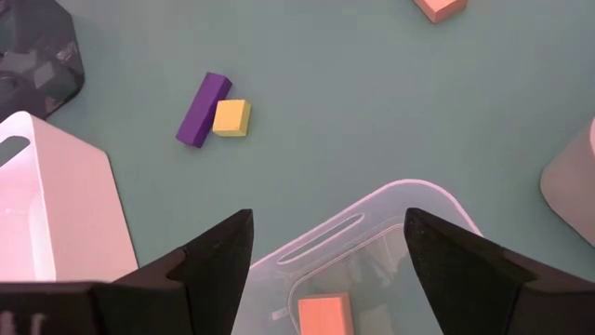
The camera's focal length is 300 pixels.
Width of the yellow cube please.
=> 1.3 inches
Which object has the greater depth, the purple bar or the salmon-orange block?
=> the purple bar
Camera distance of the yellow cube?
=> 11.1 inches
